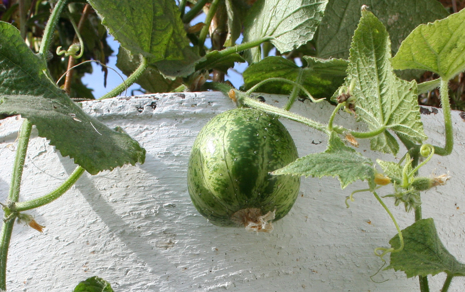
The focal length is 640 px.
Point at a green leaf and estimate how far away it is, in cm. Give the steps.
Position in the image: (381, 88)
Edges: (362, 11), (397, 151)
Size in the image = √((397 - 362)² + (151 - 11)²) = 144 px
Actual size ≈ 10.4 cm
Depth = focal length · actual size / size in the image = 640 · 10.4 / 144 = 46.2 cm
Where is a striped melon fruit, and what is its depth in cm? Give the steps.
Position in the image: (242, 170)
Edges: (242, 108), (242, 225)
Size in the image = 225 - 108 = 117 px
Actual size ≈ 8.1 cm
Depth = focal length · actual size / size in the image = 640 · 8.1 / 117 = 44.3 cm
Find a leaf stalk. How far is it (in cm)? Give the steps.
Position in the image: (52, 193)
Edges: (18, 211), (83, 171)
Size in the image = √((83 - 18)² + (211 - 171)²) = 76 px
Actual size ≈ 5.5 cm
Depth = focal length · actual size / size in the image = 640 · 5.5 / 76 = 46.3 cm
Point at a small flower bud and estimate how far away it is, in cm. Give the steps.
Position in the image: (429, 182)
Edges: (412, 185), (450, 177)
Size in the image = √((450 - 412)² + (185 - 177)²) = 39 px
Actual size ≈ 2.6 cm
Depth = focal length · actual size / size in the image = 640 · 2.6 / 39 = 42.7 cm
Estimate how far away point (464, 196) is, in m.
0.515
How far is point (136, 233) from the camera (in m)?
0.463
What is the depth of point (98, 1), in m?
0.493
